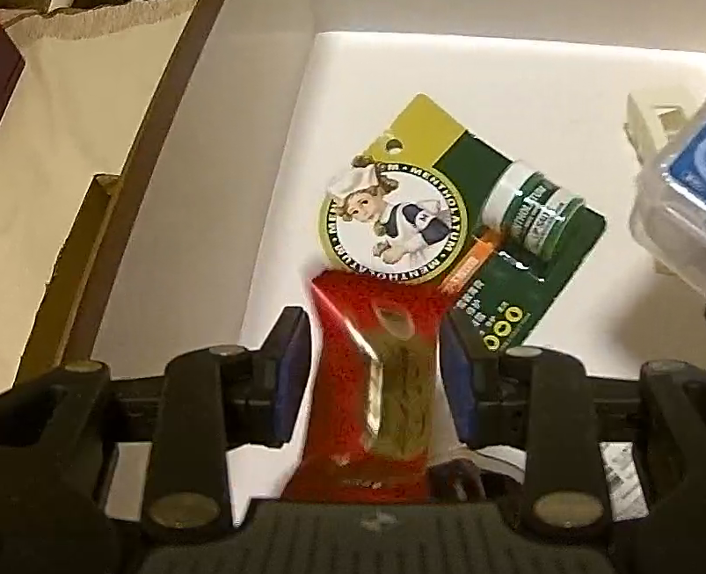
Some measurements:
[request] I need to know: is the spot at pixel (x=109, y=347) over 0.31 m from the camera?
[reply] No.
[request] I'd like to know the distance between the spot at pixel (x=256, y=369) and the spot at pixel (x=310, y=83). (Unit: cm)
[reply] Around 25.5 cm.
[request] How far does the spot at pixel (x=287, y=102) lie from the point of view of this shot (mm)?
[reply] Around 310 mm.
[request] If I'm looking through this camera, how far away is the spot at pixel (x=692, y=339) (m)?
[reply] Around 0.249 m.
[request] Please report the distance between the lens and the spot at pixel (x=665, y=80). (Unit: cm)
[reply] Around 30.6 cm.
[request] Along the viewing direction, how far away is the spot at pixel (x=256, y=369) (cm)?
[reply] Around 10.7 cm.
